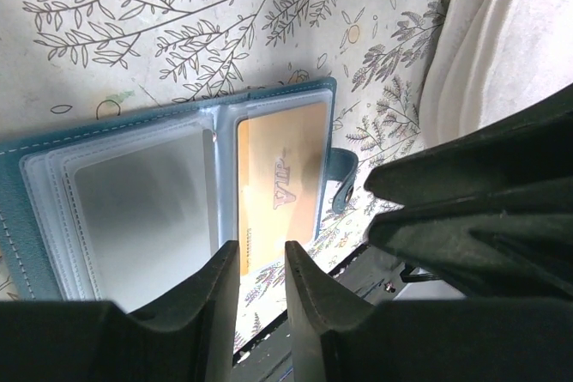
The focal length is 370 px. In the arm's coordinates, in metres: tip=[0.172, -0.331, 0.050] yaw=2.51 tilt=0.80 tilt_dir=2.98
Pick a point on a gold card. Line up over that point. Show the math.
Gold card: at (280, 137)
Where the gripper would land: (222, 215)
Gap right in the picture ≈ 0.034 m
Gap up in the picture ≈ 0.028 m
Picture right, in the arm's axes = (cos(yaw), sin(yaw)) = (cos(2.51), sin(2.51)) = (-0.807, 0.590)
Picture up, in the arm's axes = (-sin(yaw), cos(yaw)) = (-0.590, -0.807)
Move = gap right × picture right + gap up × picture up = 0.034 × (-0.807, 0.590) + 0.028 × (-0.590, -0.807) = (-0.044, -0.003) m
Goal = tip + move = (0.172, -0.331) + (-0.044, -0.003) = (0.128, -0.334) m
Distance to move = √((-0.044)² + (-0.003)²) = 0.044 m
Lined up before the move (within 0.02 m)? 0.044 ≥ 0.02, so no
